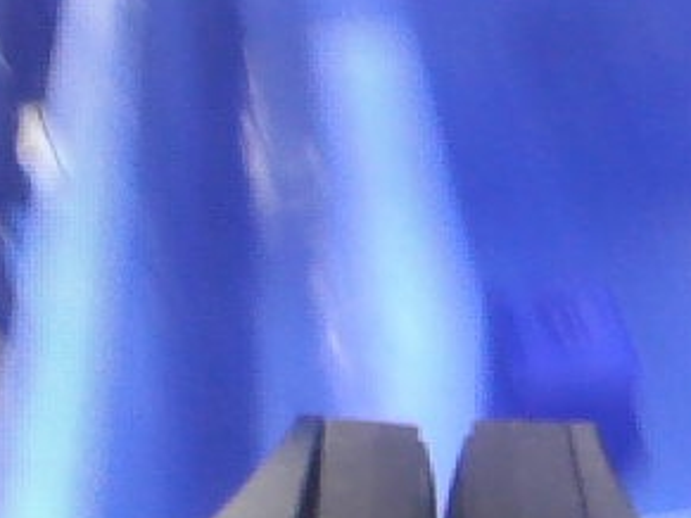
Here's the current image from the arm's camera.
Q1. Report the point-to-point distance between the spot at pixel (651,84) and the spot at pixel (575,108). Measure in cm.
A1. The estimated distance from the spot at pixel (575,108) to the spot at pixel (651,84) is 4.9cm.

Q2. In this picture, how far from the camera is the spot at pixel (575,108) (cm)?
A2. Along the camera's viewing axis, the spot at pixel (575,108) is 62.3cm out.

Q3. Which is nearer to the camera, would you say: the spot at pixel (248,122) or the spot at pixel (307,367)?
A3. Between the spot at pixel (248,122) and the spot at pixel (307,367), the lens is nearest to the spot at pixel (307,367).

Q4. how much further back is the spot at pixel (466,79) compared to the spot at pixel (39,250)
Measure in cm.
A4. In this image, the spot at pixel (466,79) is behind the spot at pixel (39,250) by roughly 34.1cm.

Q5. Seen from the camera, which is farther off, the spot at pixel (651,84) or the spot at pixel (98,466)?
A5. Comparing how far the spot at pixel (651,84) and the spot at pixel (98,466) are from the camera, the farther is the spot at pixel (651,84).

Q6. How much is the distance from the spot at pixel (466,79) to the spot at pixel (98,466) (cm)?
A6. The 3D distance between the spot at pixel (466,79) and the spot at pixel (98,466) comes to 42.3cm.

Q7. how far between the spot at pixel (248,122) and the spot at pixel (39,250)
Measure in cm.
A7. The distance of the spot at pixel (248,122) from the spot at pixel (39,250) is about 33.0cm.

